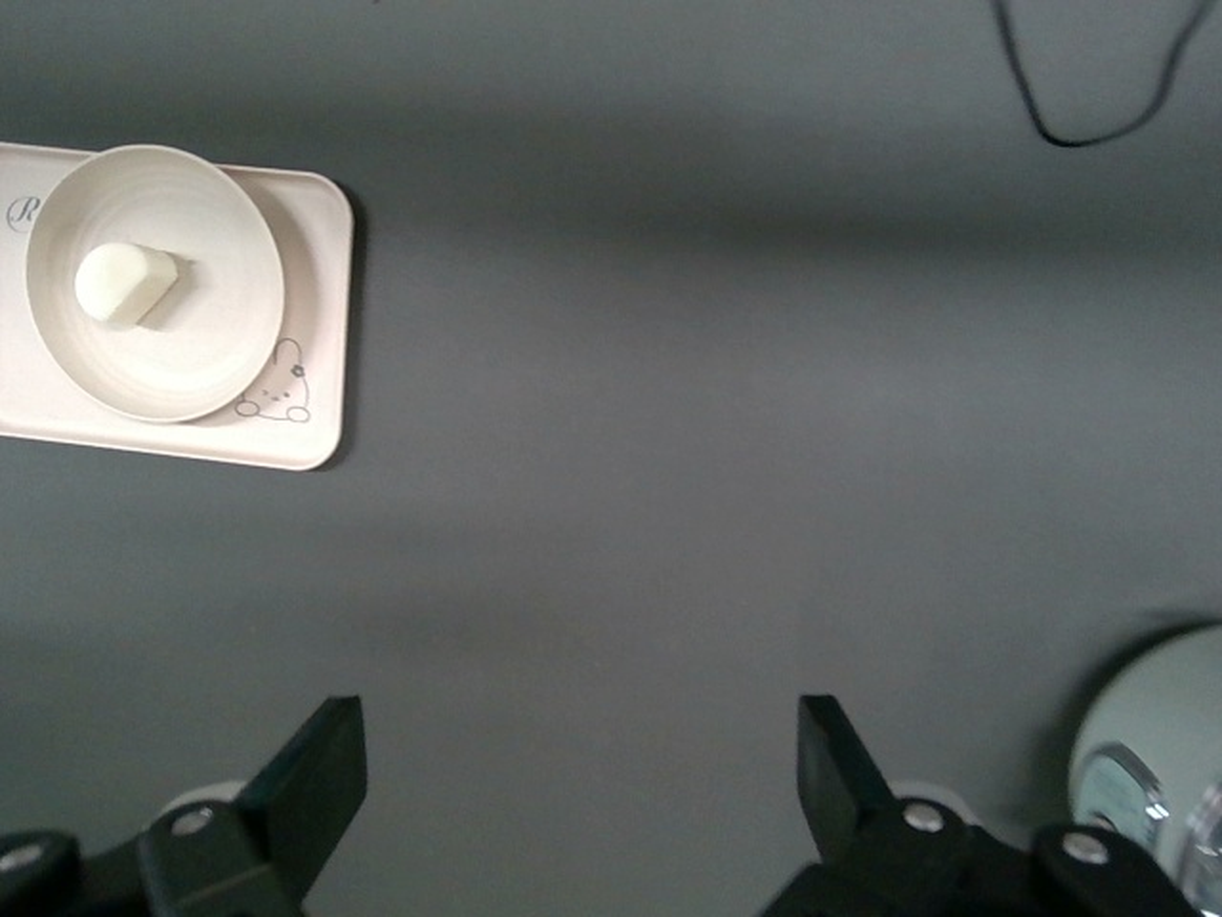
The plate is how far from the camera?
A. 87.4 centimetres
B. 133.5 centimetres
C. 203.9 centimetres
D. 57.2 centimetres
D
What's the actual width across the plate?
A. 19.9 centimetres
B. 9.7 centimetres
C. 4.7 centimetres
A
